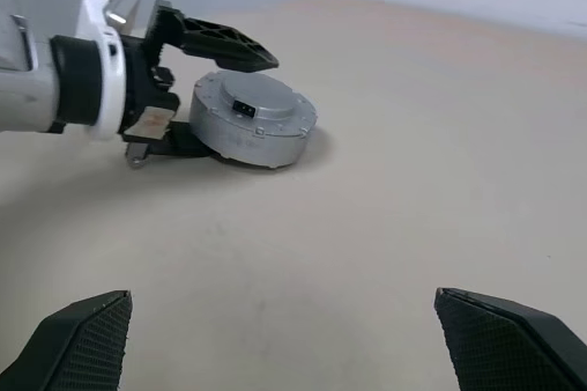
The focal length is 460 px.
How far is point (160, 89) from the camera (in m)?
0.258
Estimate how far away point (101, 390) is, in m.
0.081
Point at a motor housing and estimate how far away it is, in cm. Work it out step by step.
Location: (243, 134)
Endpoints: (191, 106), (311, 130)
Size in pixels = sqrt((311 - 191)^2 + (130 - 106)^2) = 122 px
Real size ≈ 8.2 cm
Depth = focal length * real size / size in pixels = 460 * 8.2 / 122 = 30.9 cm
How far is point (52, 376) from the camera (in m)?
0.065
